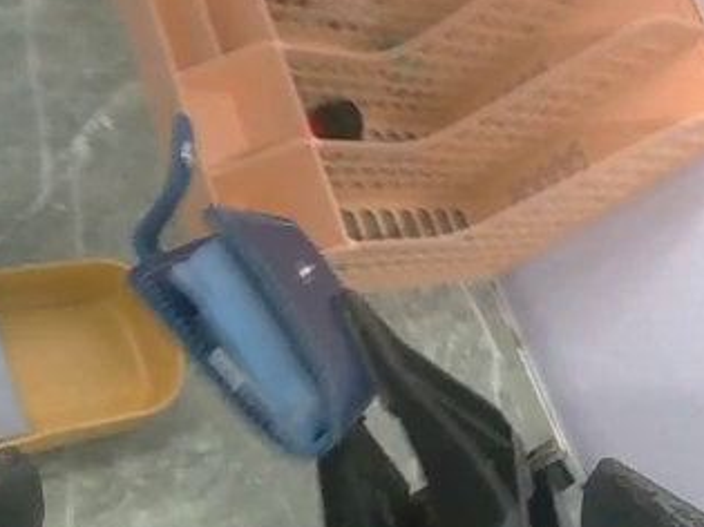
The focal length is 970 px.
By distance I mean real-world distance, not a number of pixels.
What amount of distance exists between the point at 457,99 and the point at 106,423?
0.462 m

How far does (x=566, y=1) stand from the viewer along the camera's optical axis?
31.23 inches

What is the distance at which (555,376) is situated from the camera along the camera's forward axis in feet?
3.050

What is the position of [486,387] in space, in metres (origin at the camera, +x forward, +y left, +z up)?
(0.829, -0.116, -0.108)

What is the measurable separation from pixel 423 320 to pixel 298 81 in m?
0.220

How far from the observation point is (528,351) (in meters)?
0.891

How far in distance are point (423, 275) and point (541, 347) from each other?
0.200 metres

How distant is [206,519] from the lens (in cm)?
60.1

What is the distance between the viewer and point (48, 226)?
2.057ft

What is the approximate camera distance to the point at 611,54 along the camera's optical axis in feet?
2.377

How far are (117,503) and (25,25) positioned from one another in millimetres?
344

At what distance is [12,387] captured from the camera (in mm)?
532

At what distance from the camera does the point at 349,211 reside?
2.585ft

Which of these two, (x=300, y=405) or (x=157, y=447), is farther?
(x=157, y=447)

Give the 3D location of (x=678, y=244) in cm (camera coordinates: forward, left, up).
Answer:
(82.5, -27.7, 1.5)

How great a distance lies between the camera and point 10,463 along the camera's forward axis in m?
0.132

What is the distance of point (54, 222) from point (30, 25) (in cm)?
15.5

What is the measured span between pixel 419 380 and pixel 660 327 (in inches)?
22.74

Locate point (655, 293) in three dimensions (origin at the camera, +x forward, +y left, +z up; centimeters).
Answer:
(84.5, -26.6, -2.8)
